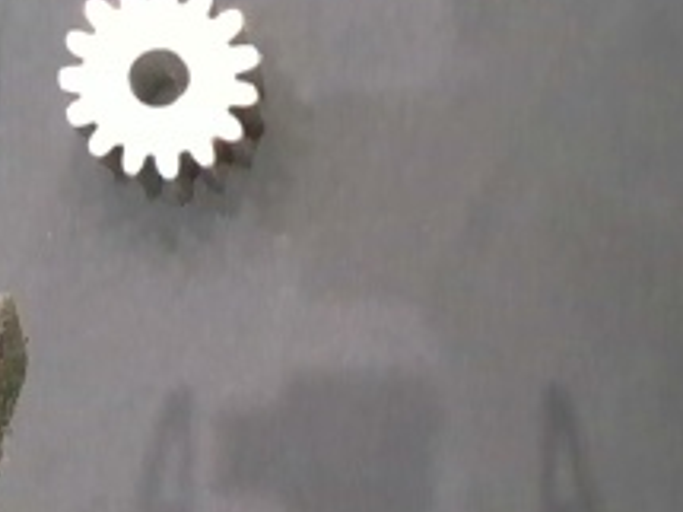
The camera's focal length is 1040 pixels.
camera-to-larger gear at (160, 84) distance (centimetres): 28.2
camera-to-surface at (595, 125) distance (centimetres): 29.4
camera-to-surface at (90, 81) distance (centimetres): 26.3
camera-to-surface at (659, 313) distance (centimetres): 28.9
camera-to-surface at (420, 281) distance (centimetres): 28.9
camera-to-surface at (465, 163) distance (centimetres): 29.2
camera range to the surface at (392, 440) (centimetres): 28.5
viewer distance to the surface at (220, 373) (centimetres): 28.6
